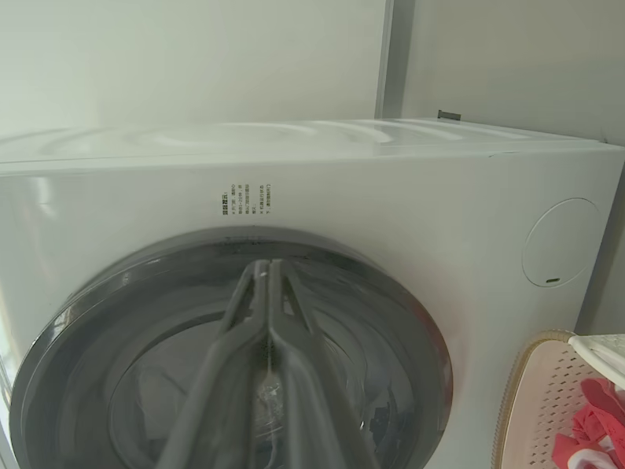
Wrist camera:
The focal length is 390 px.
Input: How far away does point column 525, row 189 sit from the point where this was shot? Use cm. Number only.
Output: 44.6
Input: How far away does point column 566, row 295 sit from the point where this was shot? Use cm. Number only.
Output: 50.2
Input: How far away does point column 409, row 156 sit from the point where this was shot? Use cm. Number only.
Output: 40.5
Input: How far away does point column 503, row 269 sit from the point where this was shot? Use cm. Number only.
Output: 47.0
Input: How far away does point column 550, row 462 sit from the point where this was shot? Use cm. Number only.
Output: 49.3
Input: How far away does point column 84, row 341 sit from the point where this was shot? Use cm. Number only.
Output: 36.2
